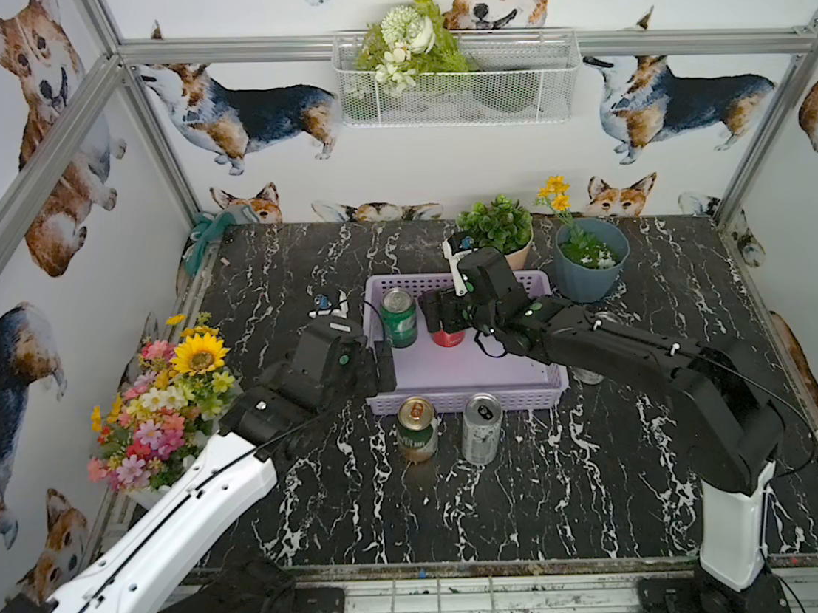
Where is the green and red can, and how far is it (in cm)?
(416, 425), 82.4 cm
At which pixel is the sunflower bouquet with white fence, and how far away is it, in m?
(178, 395), 0.779 m
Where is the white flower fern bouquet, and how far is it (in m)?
(409, 41), 0.796 m
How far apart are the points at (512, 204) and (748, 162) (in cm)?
51.6
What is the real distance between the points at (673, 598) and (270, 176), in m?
1.026
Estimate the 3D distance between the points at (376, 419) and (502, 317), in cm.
35.0
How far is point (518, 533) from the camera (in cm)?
82.5
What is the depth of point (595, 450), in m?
0.908
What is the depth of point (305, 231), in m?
1.238
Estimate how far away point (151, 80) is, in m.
1.000
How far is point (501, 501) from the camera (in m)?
0.857
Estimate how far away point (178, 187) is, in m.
1.147
